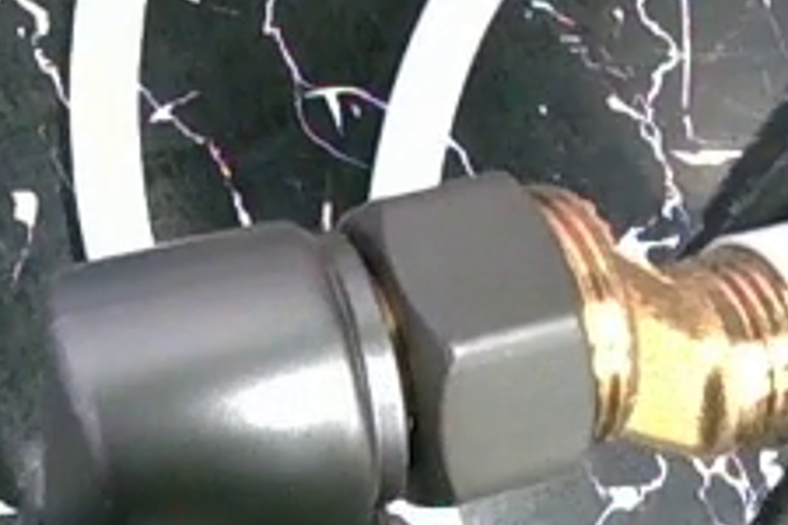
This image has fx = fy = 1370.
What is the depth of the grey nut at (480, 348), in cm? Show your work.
Actual size ≈ 2.6 cm
Opposite edges: (440, 186), (516, 488)
Size in pixels = √((516 − 440)² + (488 − 186)²) = 311 px
Depth = focal length × actual size / size in pixels = 1370 × 2.6 / 311 = 11.5 cm
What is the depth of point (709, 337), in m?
0.117
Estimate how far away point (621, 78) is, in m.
0.312
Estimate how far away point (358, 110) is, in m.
0.299
